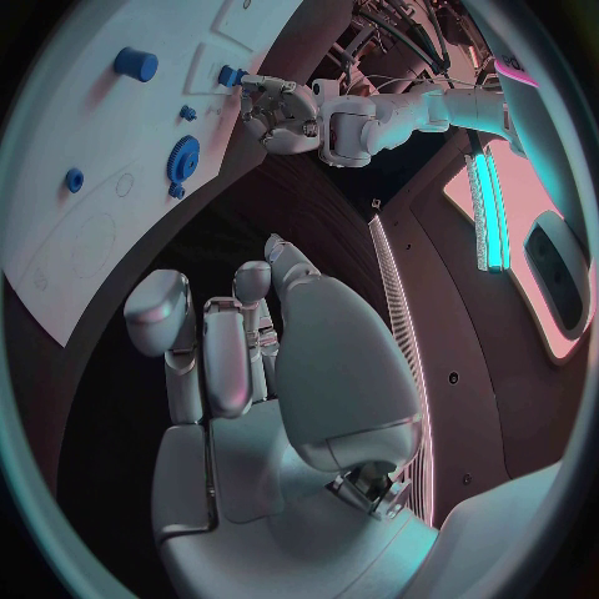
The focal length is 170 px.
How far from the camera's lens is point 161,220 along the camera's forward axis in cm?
22.6

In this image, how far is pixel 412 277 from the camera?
5.270 ft

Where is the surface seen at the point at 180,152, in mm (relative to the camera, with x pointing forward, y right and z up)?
(160, -152, 155)

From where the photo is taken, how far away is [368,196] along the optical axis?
2.571 m

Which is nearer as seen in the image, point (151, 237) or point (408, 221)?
point (151, 237)

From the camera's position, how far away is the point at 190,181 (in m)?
0.240

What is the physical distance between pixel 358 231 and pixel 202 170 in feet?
7.538

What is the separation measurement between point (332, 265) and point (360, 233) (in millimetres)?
1144

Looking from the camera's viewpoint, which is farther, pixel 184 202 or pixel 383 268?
pixel 383 268

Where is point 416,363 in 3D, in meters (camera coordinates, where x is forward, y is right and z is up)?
(1.203, 1.061, -0.455)

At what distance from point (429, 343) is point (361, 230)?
161.1cm

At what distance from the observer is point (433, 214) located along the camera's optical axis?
5.232ft

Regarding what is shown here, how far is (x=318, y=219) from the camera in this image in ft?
5.192

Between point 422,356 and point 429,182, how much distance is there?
207.5 cm

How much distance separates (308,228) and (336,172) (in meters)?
1.702

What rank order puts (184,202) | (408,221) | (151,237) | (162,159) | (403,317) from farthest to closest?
(408,221) → (403,317) → (184,202) → (151,237) → (162,159)

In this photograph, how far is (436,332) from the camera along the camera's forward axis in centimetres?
117.4

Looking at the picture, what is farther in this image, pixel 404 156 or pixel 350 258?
pixel 404 156

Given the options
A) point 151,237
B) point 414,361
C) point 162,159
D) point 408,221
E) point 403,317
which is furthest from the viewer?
point 408,221

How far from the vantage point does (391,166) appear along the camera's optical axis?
7.204 ft

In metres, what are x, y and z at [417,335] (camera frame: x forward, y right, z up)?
(1.322, 1.154, -0.273)

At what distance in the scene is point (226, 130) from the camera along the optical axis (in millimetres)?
245

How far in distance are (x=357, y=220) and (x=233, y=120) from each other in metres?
2.524
